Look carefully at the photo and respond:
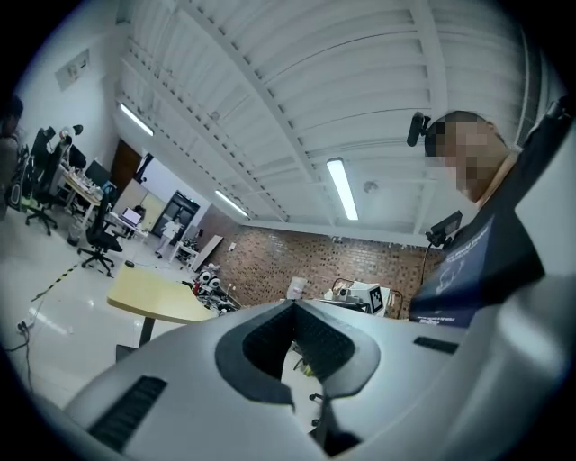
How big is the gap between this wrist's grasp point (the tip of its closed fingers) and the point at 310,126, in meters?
2.004

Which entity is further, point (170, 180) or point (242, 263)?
point (170, 180)

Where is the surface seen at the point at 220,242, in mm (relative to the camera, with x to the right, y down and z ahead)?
(-3017, 443, 5448)

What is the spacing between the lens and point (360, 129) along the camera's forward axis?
1.274 m

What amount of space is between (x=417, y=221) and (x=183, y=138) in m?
5.279

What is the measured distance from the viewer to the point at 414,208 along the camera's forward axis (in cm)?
184.7

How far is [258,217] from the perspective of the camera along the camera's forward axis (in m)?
5.059

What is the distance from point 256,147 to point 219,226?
5.292m

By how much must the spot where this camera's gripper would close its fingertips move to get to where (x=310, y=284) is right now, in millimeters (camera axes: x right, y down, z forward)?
(380, 1020, 2591)

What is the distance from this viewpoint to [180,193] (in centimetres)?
661.7

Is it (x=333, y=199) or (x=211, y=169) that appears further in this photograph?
(x=211, y=169)

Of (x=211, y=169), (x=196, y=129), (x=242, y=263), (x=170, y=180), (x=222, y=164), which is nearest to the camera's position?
(x=196, y=129)

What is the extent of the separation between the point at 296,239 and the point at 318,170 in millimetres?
1855

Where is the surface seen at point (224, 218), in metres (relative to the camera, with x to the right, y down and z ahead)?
(-3.392, -0.714, 6.490)

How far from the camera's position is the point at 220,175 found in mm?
3380

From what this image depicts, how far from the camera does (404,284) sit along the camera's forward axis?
5.876 feet

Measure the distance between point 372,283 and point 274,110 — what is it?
2979mm

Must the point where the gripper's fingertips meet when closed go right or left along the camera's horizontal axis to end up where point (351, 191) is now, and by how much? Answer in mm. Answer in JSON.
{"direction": "right", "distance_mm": 800}

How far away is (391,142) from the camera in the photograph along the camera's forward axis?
1225 mm

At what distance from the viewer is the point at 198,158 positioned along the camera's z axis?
2976mm

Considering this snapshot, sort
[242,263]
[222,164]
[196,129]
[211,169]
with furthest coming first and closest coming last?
1. [242,263]
2. [211,169]
3. [222,164]
4. [196,129]

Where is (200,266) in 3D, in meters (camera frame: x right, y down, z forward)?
(-3.738, 1.387, 4.900)

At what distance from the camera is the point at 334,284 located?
210.0 centimetres

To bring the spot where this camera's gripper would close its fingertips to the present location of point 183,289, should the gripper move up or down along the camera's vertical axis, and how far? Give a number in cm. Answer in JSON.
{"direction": "down", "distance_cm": 42.6}

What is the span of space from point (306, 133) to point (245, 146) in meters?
1.209

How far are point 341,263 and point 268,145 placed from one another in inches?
100.10
